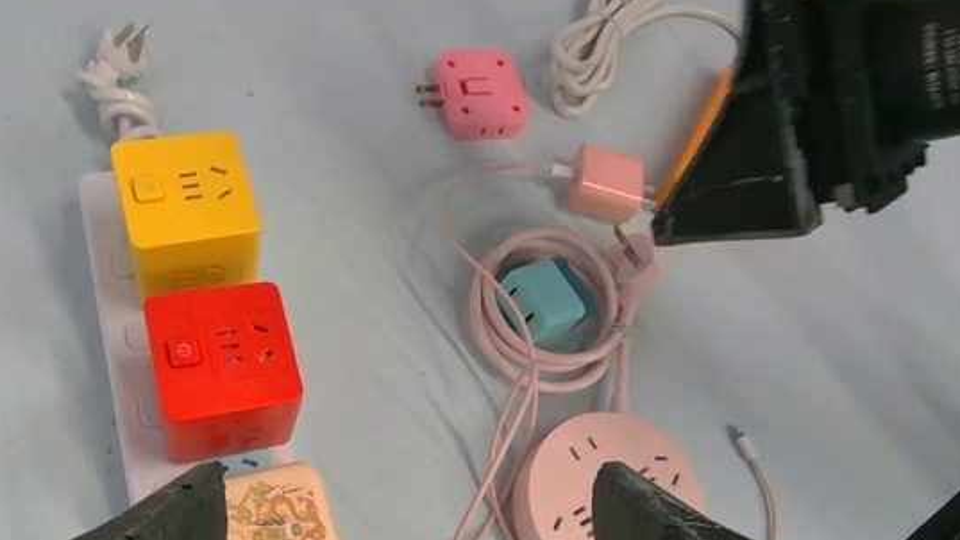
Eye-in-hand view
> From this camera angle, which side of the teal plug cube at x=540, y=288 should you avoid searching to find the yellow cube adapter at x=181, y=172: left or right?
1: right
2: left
1
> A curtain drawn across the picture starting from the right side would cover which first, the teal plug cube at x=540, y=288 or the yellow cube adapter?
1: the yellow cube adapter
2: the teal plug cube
2
